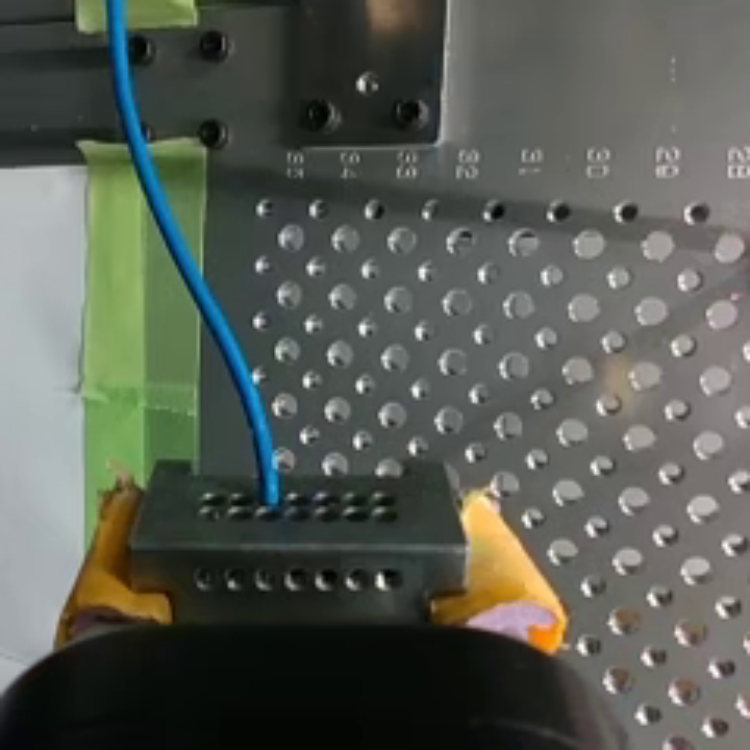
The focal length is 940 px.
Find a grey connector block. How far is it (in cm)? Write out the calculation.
Position in the image: (298, 523)
Opposite edges: (129, 542), (464, 542)
Apparent span = 464 - 129 = 335 px
Actual span ~ 4.0 cm
Depth = focal length * actual span / apparent span = 940 * 4.0 / 335 = 11.2 cm
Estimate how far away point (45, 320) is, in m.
0.38
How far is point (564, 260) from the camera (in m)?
0.30
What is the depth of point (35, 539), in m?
0.39
